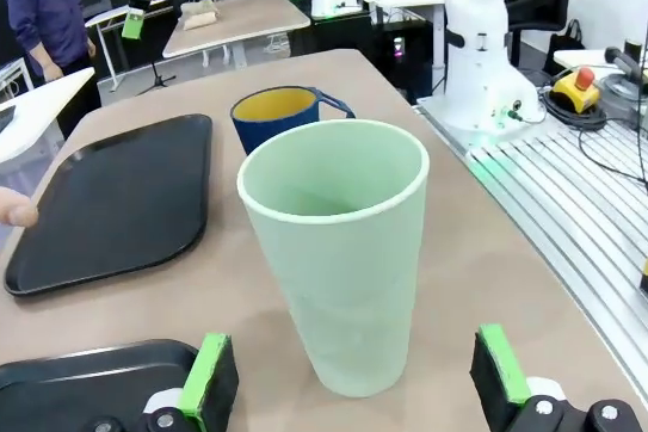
Not the length, the width: how wide is the pale mint-green tumbler? Use mm. No need to be exact.

roughly 73 mm

What's the depth of the pale mint-green tumbler in this frame? Use mm. No need to be exact.

roughly 243 mm

